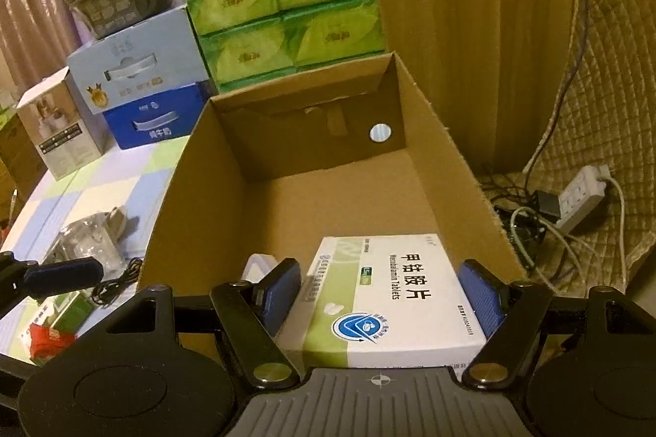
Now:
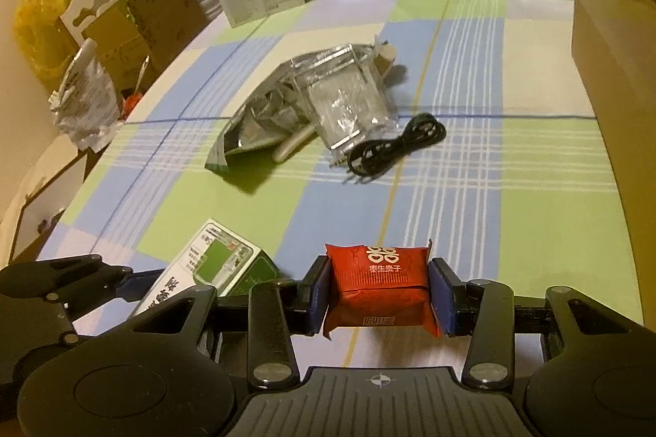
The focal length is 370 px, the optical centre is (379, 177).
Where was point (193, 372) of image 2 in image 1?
on the gripper
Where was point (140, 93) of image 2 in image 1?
[10, 226]
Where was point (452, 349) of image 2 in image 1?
hidden
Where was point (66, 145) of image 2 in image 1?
out of view
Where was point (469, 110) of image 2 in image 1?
hidden
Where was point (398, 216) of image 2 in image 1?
hidden
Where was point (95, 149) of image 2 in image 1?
out of view
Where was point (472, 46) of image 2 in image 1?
hidden
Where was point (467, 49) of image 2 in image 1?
hidden
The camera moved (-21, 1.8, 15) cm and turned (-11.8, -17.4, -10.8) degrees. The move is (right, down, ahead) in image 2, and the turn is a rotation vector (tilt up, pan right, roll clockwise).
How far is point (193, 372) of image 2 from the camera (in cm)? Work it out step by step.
In image 1: it moves with the camera, so can't triangulate
Estimated depth ≈ 5.2 cm
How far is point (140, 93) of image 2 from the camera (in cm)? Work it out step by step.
In image 1: (10, 226)
Lens distortion: too large to triangulate
Estimated depth ≈ 99.5 cm
